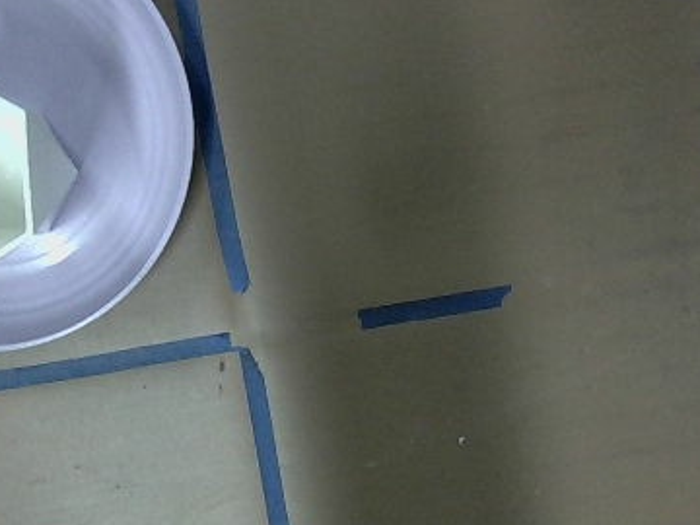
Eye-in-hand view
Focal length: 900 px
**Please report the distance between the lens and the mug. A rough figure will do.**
mug not found

